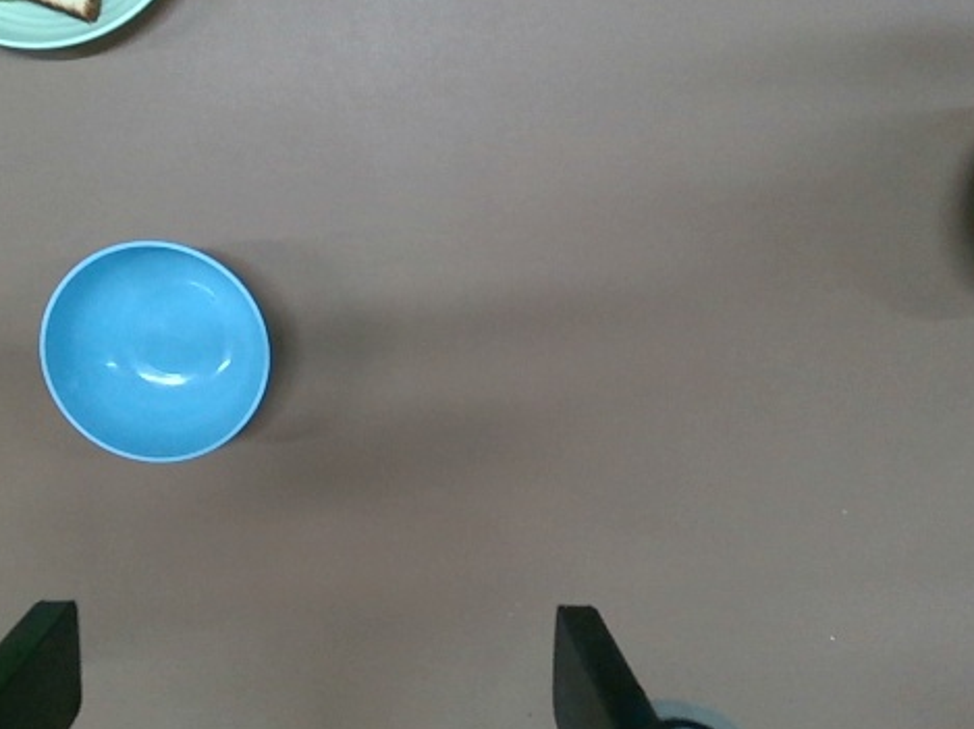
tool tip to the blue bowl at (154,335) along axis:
0.344 m
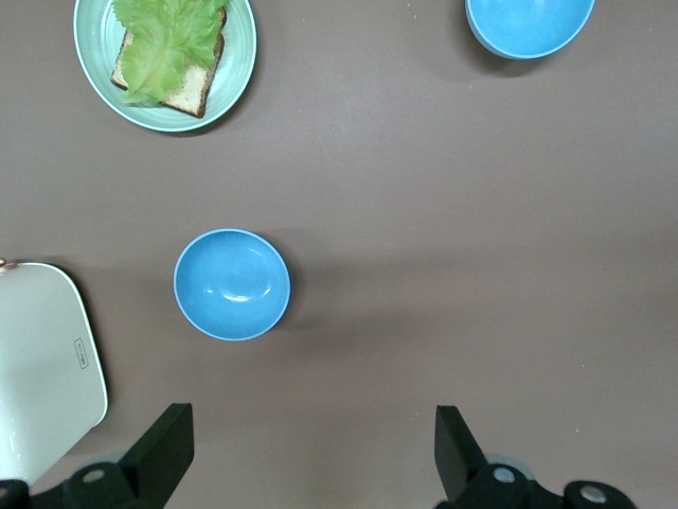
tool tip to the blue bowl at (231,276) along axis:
0.345 m
